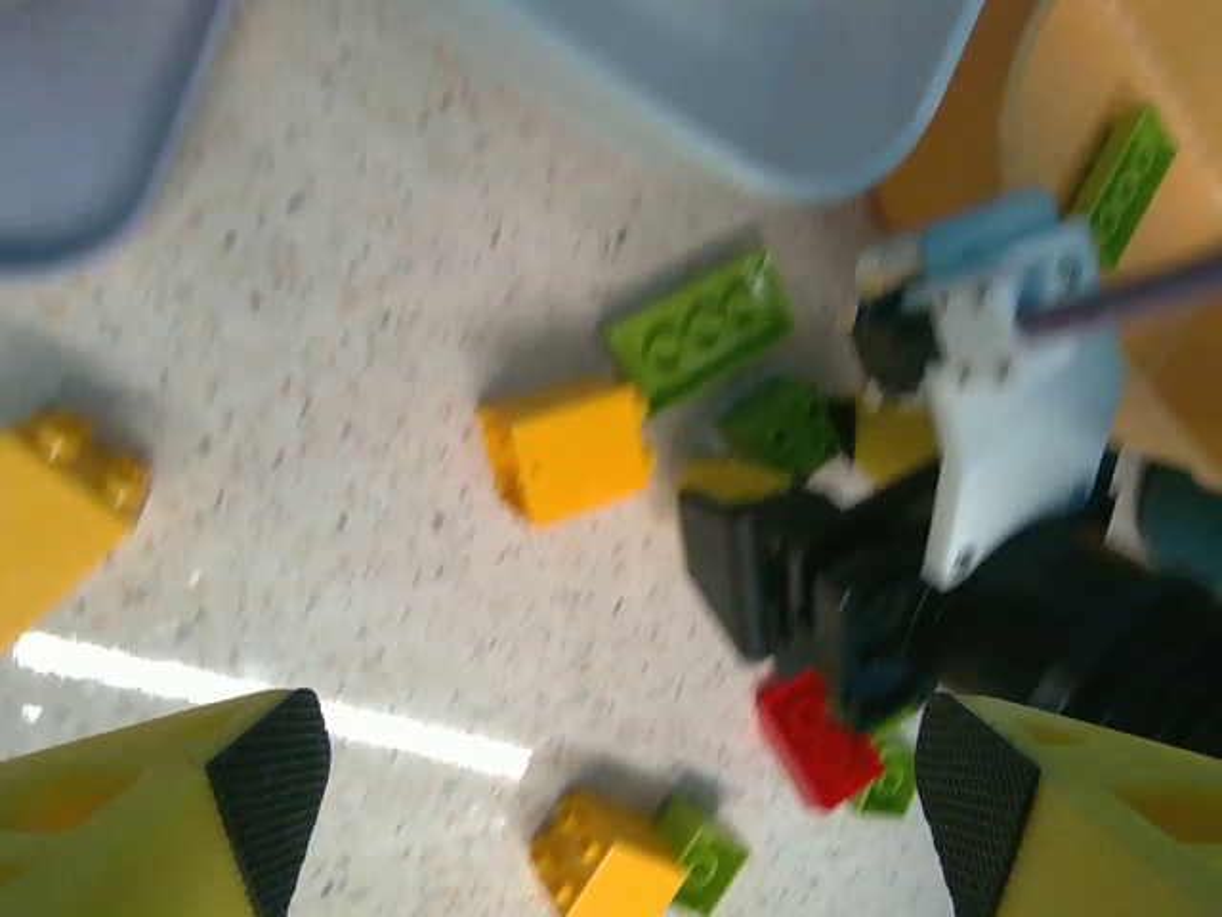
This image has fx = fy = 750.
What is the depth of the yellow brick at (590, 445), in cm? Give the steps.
Physical size ≈ 4.5 cm
Opposite edges: (496, 470), (642, 432)
Apparent size = sqrt((642 - 496)^2 + (470 - 432)^2) = 151 px
Distance from the camera = focal length * physical size / apparent size = 750 * 4.5 / 151 = 22.4 cm
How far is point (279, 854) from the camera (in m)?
0.082
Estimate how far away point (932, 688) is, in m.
0.198
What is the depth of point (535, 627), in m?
0.249
